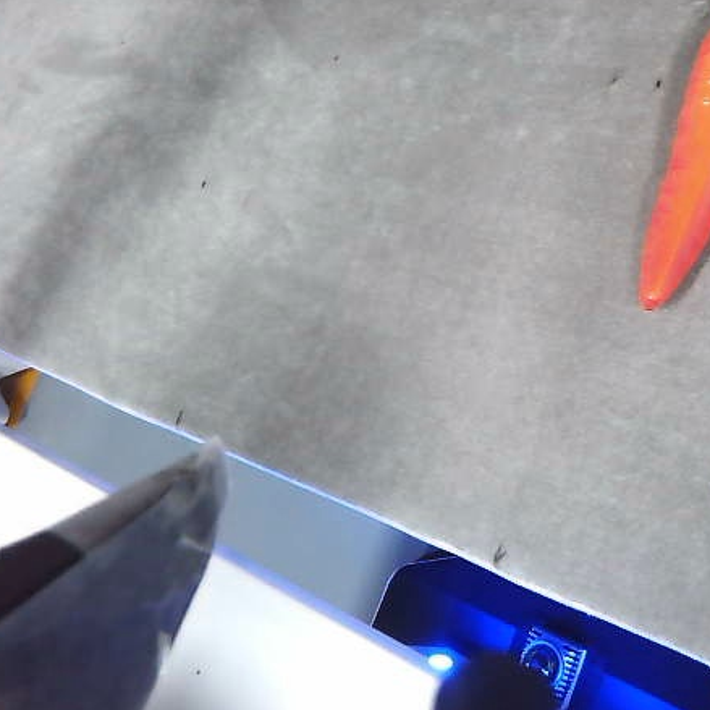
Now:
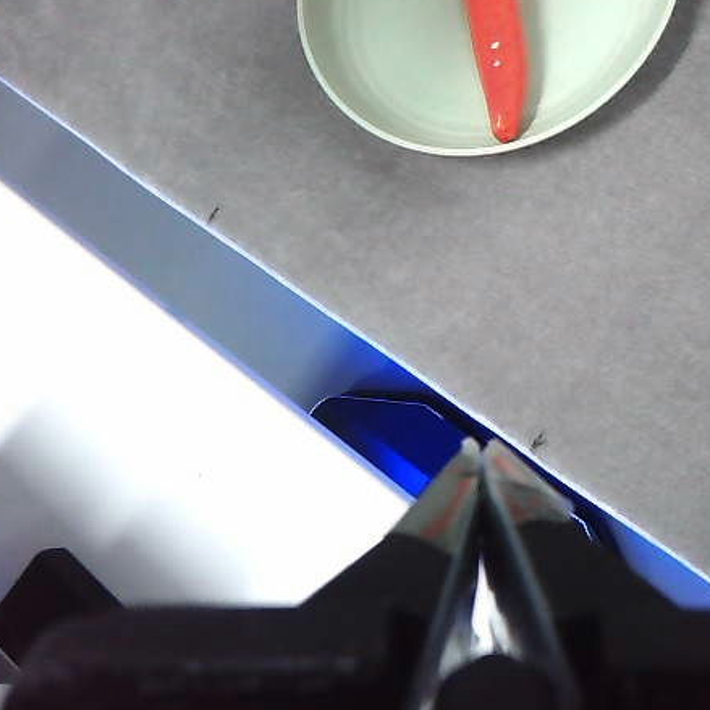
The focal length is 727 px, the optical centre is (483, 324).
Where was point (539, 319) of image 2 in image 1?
[474, 432]
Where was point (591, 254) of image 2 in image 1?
[507, 357]
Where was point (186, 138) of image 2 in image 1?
[149, 356]
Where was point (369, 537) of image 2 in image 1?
[358, 698]
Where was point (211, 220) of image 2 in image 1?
[178, 424]
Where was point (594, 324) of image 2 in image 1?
[524, 422]
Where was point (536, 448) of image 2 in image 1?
[498, 562]
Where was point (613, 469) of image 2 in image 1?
[576, 565]
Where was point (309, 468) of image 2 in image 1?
[292, 639]
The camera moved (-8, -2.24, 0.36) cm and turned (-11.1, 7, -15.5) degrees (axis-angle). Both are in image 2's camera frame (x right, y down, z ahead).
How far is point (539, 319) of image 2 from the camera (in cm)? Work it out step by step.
Match in image 1: (474, 432)
Lens distortion: small
Without the rotation = (474, 432) rotated by (11.1, -7, 15.5) degrees = (376, 274)
Shift in x = 376 - 539 = -163 px
Pixels from centre = 376 - 483 = -107 px
Depth = (focal length * move right - pixels from centre * move ahead) / shift = (727 * (-8) - (-107) * 0.36) / (-163) = (-5816 - (-38.52)) / (-163) = -5777.48 / (-163) = 35.4 cm
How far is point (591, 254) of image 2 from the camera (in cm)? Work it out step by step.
Match in image 1: (507, 357)
Lens distortion: small
Without the rotation = (507, 357) rotated by (11.1, -7, 15.5) degrees = (428, 210)
Shift in x = 428 - 591 = -163 px
Pixels from centre = 428 - 483 = -55 px
Depth = (focal length * move right - pixels from centre * move ahead) / shift = (727 * (-8) - (-55) * 0.36) / (-163) = (-5816 - (-19.8)) / (-163) = -5796.2 / (-163) = 35.6 cm
